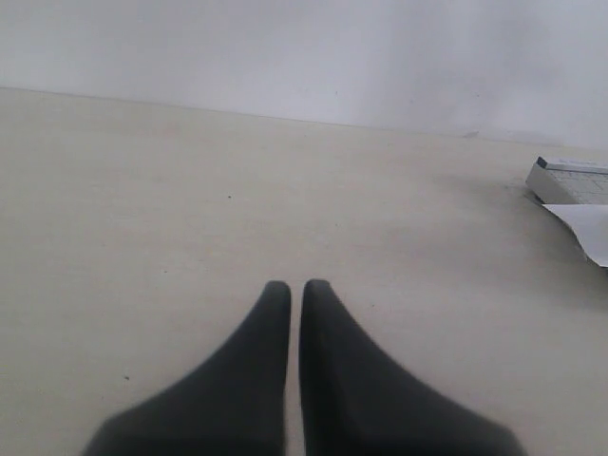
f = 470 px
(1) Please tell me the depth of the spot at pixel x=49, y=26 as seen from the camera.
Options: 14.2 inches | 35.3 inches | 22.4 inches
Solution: 22.4 inches
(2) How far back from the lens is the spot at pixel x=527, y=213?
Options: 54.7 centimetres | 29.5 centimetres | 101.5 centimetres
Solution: 54.7 centimetres
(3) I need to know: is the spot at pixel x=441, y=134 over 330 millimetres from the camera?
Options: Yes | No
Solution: Yes
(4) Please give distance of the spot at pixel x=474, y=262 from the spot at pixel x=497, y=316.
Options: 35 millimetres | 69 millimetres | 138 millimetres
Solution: 69 millimetres
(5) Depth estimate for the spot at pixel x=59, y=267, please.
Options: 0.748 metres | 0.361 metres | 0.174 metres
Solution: 0.361 metres
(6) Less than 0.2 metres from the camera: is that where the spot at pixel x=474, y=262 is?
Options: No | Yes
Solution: No
